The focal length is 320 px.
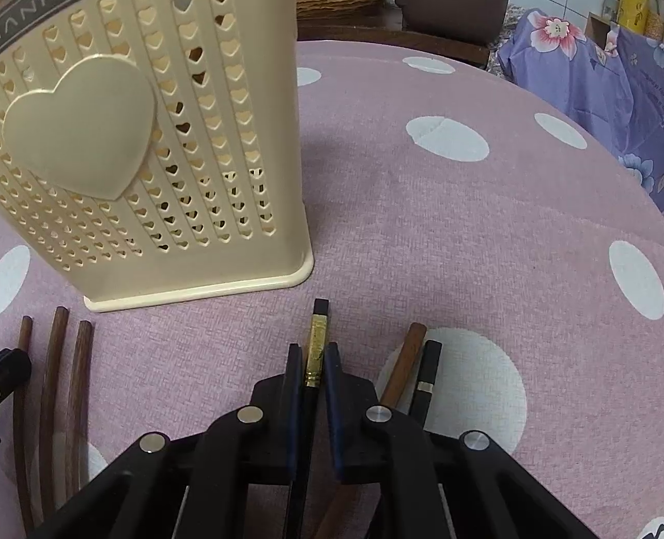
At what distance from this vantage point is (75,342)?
0.420ft

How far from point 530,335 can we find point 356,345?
88 millimetres

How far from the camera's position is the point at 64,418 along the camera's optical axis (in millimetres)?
103

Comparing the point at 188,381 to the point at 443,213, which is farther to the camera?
the point at 443,213

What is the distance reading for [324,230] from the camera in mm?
170

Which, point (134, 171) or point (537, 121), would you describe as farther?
point (537, 121)

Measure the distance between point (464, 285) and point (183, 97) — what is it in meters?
0.14

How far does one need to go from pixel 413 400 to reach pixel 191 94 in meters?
0.13

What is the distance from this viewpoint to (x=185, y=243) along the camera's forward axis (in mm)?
116

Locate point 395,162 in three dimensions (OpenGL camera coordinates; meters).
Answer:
(0.044, 0.073, -0.206)

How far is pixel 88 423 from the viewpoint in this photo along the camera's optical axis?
104 millimetres

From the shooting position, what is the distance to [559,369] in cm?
12.1

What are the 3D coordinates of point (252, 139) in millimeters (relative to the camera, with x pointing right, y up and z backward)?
(-22, 38, -84)

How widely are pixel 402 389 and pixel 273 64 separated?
0.12 meters

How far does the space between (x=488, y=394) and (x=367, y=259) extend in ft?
0.29

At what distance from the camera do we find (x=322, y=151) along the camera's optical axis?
213mm

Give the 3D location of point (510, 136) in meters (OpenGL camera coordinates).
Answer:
(0.164, 0.121, -0.239)

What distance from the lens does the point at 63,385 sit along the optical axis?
113mm

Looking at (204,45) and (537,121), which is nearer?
(204,45)

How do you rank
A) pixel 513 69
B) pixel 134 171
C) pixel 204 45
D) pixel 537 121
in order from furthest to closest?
pixel 513 69 → pixel 537 121 → pixel 134 171 → pixel 204 45

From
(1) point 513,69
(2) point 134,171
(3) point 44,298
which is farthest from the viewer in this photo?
(1) point 513,69

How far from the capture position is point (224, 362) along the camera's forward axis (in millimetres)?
127

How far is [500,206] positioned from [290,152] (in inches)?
5.99
